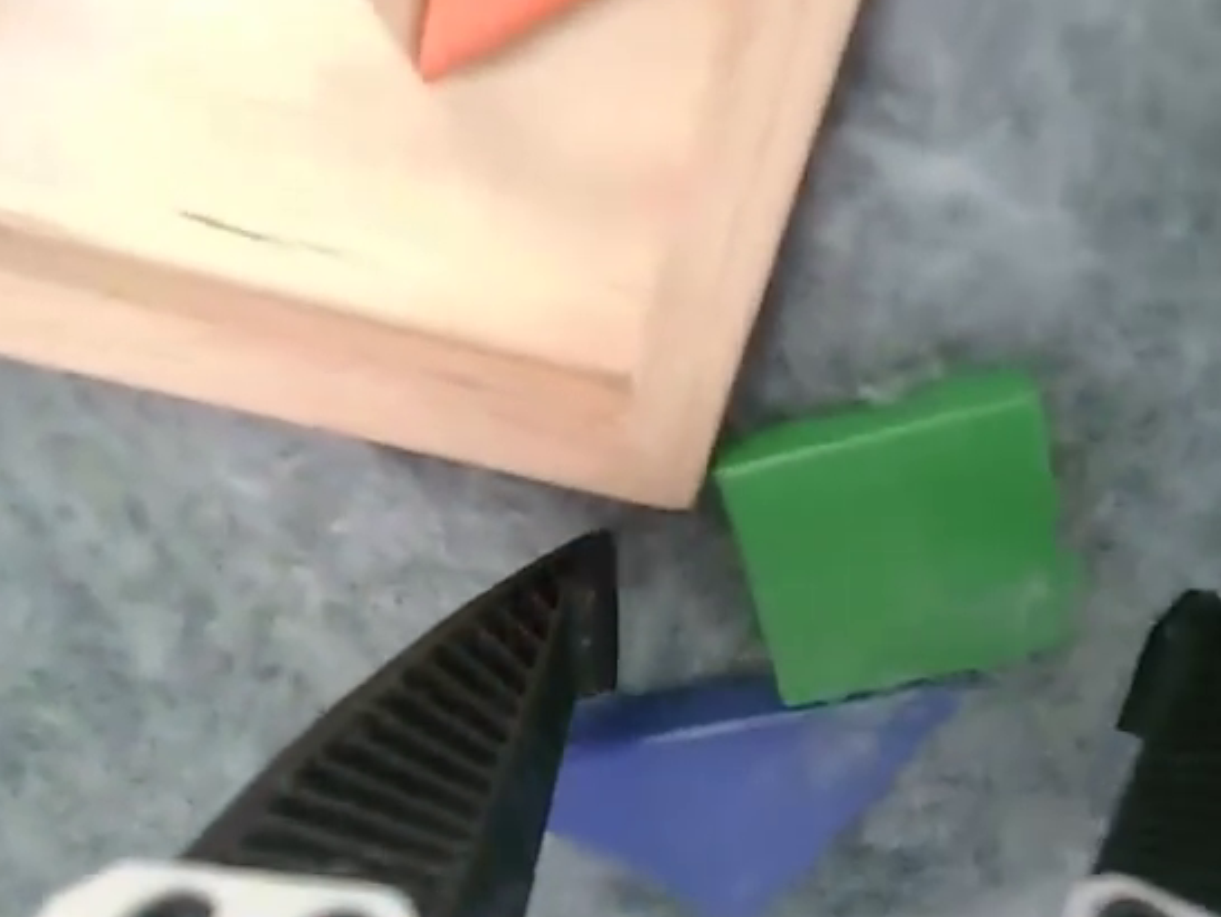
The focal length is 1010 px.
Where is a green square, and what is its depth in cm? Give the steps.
Pixel: (902, 555)
Endpoints: (752, 583), (1055, 499)
Span in pixels = sqrt((1055 - 752)^2 + (583 - 499)^2) = 314 px
Physical span: about 3.5 cm
Depth = focal length * physical span / span in pixels = 1010 * 3.5 / 314 = 11.3 cm
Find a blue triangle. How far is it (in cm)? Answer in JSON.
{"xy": [712, 790], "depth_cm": 13.3}
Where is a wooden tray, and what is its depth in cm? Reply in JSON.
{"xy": [499, 265], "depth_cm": 10.6}
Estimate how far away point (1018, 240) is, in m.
0.11
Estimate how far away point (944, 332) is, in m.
0.11
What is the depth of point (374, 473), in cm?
12.1
